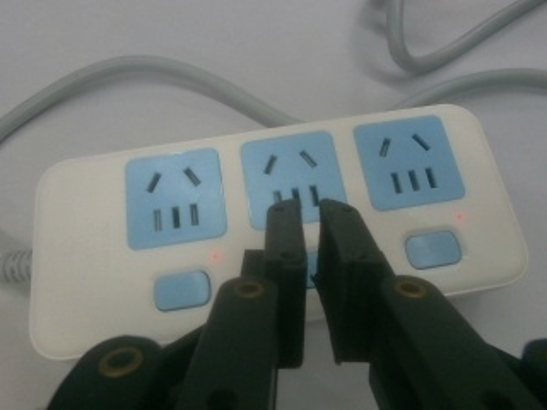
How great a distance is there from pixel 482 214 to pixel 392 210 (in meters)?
0.03

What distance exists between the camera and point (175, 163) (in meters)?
0.14

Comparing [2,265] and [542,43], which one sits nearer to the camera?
[2,265]

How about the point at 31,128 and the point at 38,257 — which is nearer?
the point at 38,257

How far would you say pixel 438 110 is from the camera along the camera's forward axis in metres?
0.14

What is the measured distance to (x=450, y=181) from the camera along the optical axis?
131 mm

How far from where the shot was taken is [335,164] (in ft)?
0.44

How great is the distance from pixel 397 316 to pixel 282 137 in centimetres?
9.0

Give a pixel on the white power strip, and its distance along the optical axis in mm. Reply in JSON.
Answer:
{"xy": [84, 282], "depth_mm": 122}

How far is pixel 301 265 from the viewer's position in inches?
2.94

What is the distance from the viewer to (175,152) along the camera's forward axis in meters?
0.14

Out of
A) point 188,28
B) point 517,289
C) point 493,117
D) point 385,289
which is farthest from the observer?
point 188,28

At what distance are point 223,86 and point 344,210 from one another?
0.357 ft

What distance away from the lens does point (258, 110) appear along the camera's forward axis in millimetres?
172

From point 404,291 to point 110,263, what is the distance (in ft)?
0.32

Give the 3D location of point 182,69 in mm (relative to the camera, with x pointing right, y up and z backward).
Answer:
(-43, 65, -176)

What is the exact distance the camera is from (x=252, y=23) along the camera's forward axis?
193mm

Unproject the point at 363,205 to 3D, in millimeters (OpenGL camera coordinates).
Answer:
(31, 0, -129)
